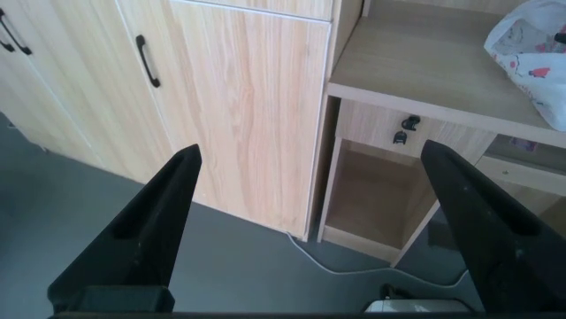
Pixel x=157, y=161 lies at roughly 102.6cm from the camera.
Pixel x=518, y=222 sits 8.4cm from the camera.
For pixel x=181, y=19 versus pixel x=438, y=17, closer to the camera is pixel x=181, y=19.
From pixel x=363, y=122 to pixel x=518, y=222 it is 54.3cm.
The 3D distance between pixel x=462, y=134 and pixel x=181, y=19 comes to 58.9cm.
